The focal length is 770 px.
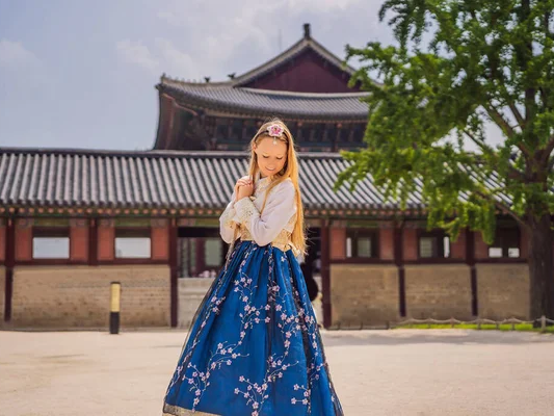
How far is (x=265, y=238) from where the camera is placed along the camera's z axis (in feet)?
13.4

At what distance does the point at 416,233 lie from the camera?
20.3m

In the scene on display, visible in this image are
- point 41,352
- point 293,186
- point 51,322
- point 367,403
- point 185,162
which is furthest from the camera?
point 185,162

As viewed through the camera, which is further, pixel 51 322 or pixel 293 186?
pixel 51 322

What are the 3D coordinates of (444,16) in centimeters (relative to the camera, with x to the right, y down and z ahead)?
(312, -358, 1431)

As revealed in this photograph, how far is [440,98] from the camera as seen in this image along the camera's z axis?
14.2 meters

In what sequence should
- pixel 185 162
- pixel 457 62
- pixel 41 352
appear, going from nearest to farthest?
pixel 41 352, pixel 457 62, pixel 185 162

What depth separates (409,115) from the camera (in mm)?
14402

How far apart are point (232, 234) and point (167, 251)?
14824mm

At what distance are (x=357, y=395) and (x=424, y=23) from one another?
33.6 feet

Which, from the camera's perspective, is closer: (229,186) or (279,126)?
(279,126)

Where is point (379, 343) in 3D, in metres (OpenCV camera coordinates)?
(1.69, 2.22, 12.57)

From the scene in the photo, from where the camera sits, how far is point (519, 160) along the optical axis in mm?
15694

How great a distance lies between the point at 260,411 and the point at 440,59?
11796 mm

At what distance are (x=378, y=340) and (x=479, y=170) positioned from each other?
497 cm

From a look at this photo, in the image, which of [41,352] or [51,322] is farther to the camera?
[51,322]

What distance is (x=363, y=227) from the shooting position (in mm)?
20064

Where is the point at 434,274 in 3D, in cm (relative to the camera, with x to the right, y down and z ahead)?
(414, 173, 2008)

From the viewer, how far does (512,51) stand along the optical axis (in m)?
14.4

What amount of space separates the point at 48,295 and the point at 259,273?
1507cm

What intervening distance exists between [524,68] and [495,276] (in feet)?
24.7

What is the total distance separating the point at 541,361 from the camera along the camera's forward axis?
29.0 ft

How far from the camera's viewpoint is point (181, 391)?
385cm
